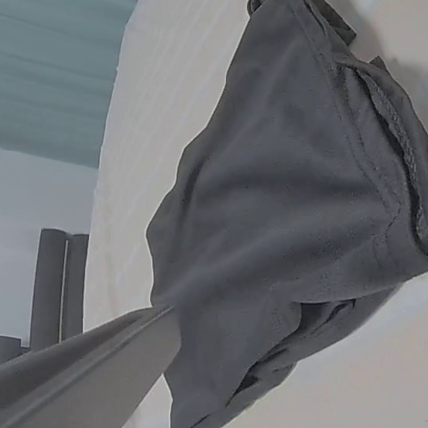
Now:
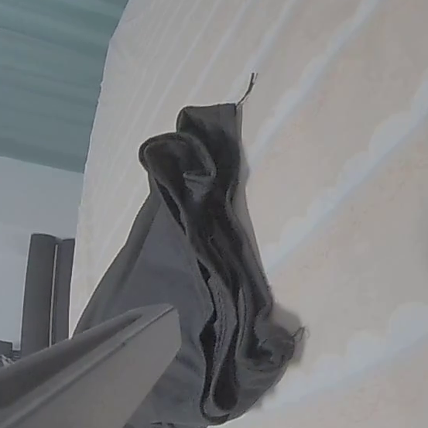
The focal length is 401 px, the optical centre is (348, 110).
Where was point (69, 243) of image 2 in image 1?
[80, 237]
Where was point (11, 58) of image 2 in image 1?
[23, 49]
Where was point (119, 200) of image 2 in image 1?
[144, 169]
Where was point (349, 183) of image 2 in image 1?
out of view
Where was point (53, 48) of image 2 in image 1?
[66, 38]
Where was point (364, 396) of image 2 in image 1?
out of view
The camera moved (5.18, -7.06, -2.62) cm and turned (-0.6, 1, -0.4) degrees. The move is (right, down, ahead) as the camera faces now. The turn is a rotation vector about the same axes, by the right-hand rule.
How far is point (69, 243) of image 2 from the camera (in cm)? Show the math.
In image 1: (80, 237)
Lens distortion: too large to triangulate
Depth ≈ 201.3 cm
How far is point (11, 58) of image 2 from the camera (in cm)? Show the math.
In image 1: (23, 49)
Lens distortion: too large to triangulate
Depth ≈ 163.2 cm
